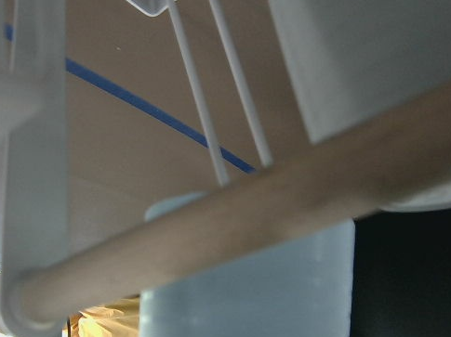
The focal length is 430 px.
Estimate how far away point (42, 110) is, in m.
0.139
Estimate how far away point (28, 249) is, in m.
0.114
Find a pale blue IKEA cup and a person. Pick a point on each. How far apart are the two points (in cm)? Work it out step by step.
Pale blue IKEA cup: at (242, 327), depth: about 10.1 cm
Person: at (101, 336), depth: about 153.5 cm
Offset in the image plane: about 63.9 cm
Depth offset = 153.5 - 10.1 = 143.4 cm
Total distance = sqrt(offset in the image plane^2 + depth offset^2) = sqrt(63.9^2 + 143.4^2) = 157.0 cm
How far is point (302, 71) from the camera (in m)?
0.110
